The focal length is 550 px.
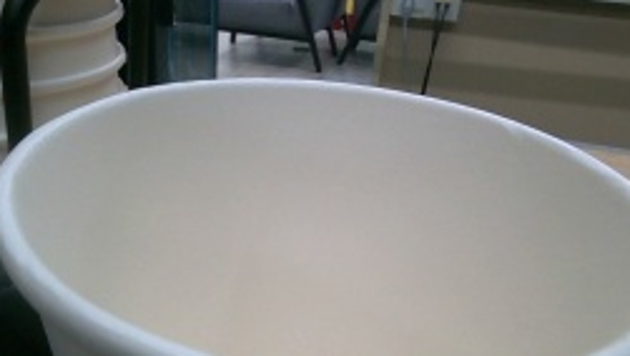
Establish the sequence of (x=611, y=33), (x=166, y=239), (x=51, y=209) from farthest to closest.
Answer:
(x=611, y=33)
(x=166, y=239)
(x=51, y=209)

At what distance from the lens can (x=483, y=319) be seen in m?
0.088

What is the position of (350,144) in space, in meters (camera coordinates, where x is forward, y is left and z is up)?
(0.102, -0.006, 0.006)

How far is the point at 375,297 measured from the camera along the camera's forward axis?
0.102 meters

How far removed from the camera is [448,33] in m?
1.516

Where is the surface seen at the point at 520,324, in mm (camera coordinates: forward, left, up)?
(82, -30, -22)

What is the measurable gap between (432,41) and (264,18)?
1.904 metres

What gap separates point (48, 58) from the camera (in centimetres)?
14.1

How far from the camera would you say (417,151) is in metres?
0.099

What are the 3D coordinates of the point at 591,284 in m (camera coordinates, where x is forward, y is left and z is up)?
(0.073, -0.035, -0.014)

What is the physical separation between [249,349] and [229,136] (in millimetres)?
41

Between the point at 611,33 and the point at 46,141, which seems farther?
the point at 611,33

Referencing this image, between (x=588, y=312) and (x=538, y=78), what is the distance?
1565mm

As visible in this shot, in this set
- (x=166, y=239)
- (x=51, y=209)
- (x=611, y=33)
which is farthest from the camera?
(x=611, y=33)

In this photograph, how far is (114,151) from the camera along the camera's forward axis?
0.082 meters

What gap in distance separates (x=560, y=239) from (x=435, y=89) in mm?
1545

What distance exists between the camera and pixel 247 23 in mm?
3222

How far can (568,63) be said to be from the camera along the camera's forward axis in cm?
148.3

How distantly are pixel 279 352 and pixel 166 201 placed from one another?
3.7cm

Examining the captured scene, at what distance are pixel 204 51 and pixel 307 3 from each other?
62.40 inches

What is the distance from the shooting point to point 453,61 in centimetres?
153.8

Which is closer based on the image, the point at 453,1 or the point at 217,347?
the point at 217,347

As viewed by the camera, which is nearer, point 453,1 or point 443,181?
point 443,181
